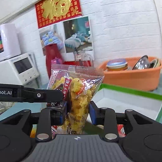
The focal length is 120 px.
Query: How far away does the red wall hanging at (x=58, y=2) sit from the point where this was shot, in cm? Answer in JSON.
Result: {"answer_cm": 64.1}
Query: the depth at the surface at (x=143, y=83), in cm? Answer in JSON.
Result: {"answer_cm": 42.8}
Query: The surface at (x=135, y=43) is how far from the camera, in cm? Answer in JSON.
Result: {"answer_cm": 60.0}
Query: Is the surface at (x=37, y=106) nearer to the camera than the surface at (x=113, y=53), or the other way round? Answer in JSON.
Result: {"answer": "surface at (x=37, y=106)"}
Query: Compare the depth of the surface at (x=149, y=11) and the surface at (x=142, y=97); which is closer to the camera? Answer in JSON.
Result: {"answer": "surface at (x=142, y=97)"}
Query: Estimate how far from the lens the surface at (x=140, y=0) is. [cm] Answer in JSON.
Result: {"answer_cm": 48.1}
